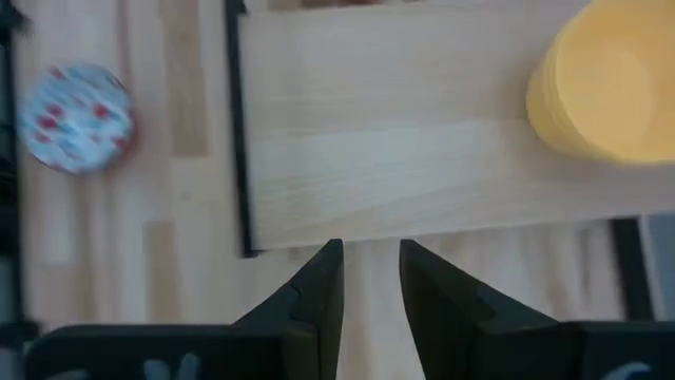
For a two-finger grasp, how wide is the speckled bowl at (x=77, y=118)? 12.4 centimetres
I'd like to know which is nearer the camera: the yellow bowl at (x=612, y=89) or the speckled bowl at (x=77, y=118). the yellow bowl
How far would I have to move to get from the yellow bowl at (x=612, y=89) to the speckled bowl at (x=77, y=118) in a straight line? 54.1 centimetres
